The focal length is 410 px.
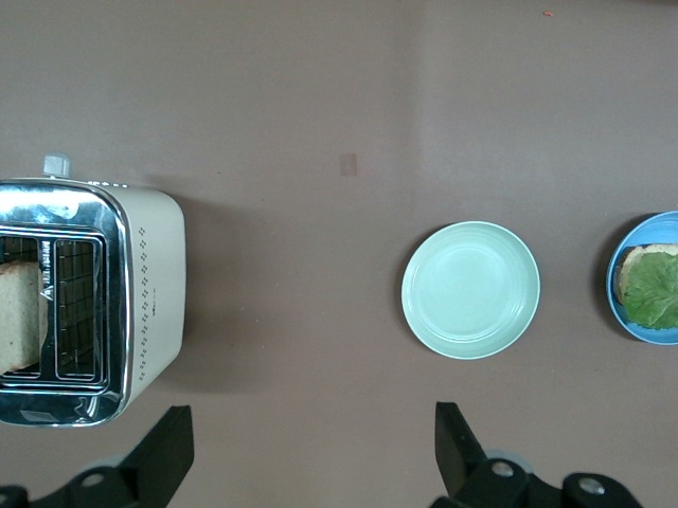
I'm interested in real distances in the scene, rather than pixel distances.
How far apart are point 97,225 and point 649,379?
781 mm

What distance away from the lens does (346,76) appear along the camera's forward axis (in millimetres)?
554

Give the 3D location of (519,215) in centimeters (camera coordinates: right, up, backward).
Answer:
(25.6, 6.2, -59.0)

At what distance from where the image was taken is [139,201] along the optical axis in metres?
0.44

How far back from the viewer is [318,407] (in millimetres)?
612

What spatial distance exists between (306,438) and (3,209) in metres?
0.48

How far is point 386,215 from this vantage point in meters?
0.58

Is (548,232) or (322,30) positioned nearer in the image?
(322,30)

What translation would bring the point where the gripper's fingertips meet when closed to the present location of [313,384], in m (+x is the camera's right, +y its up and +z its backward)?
(-0.033, -0.125, -0.443)

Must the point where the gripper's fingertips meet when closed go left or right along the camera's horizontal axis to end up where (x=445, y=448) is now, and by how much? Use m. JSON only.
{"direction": "right", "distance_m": 0.044}

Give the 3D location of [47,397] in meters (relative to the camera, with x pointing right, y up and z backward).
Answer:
(-0.293, -0.138, -0.404)

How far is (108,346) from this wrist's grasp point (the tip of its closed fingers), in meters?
0.33

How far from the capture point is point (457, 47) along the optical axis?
556 millimetres

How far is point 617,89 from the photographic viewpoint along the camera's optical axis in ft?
1.88

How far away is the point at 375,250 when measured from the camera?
58.7 cm

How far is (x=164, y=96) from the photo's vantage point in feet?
1.79

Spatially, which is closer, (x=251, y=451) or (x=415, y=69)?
(x=415, y=69)

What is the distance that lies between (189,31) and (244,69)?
8.6 centimetres

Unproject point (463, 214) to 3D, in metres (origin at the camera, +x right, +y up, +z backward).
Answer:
(0.173, 0.063, -0.586)

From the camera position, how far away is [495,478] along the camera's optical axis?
0.330ft

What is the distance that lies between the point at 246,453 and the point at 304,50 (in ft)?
1.92

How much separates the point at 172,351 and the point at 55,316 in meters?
0.16

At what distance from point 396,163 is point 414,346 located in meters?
0.27

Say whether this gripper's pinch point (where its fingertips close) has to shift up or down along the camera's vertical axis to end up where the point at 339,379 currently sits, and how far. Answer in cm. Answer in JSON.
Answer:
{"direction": "down", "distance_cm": 11.7}

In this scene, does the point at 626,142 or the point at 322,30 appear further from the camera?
the point at 626,142
